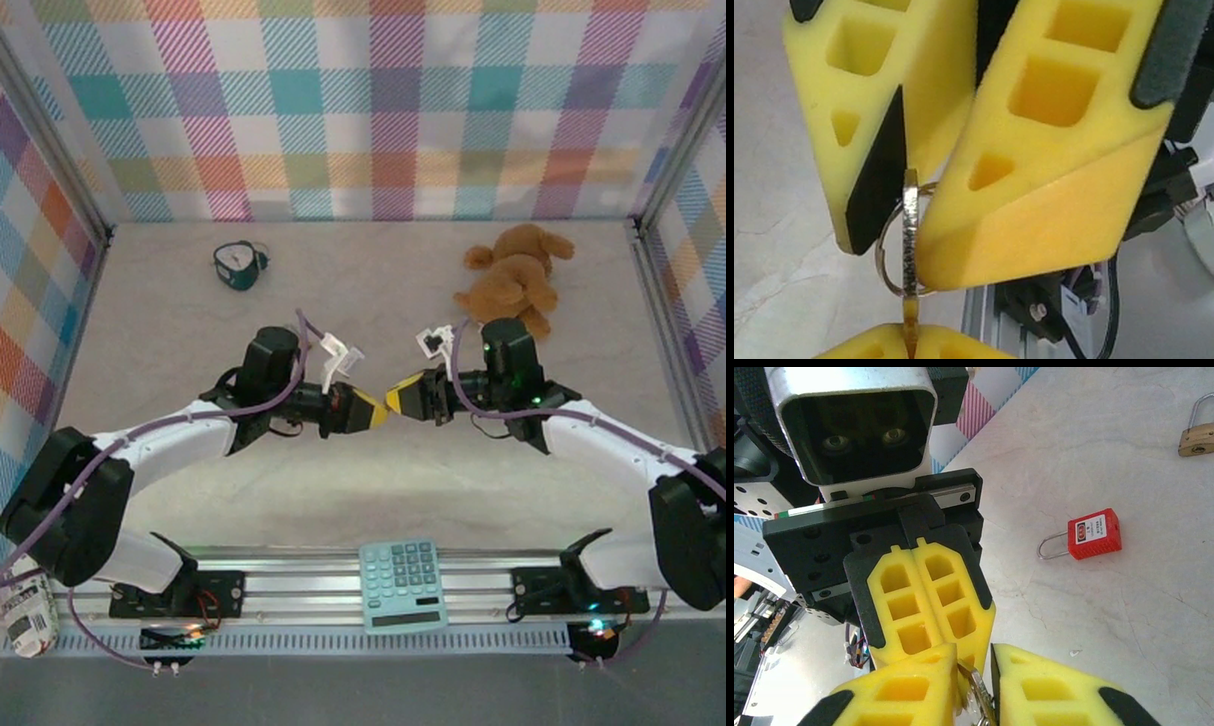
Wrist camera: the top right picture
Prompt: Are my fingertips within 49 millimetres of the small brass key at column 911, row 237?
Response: Yes.

